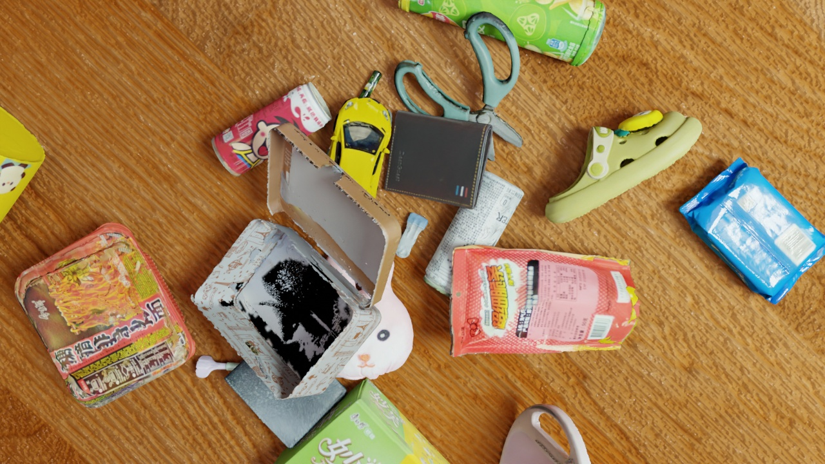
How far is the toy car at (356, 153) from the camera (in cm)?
68.5
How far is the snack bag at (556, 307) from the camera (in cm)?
66.7
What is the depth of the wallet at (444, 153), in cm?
67.6
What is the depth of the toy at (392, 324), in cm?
71.2
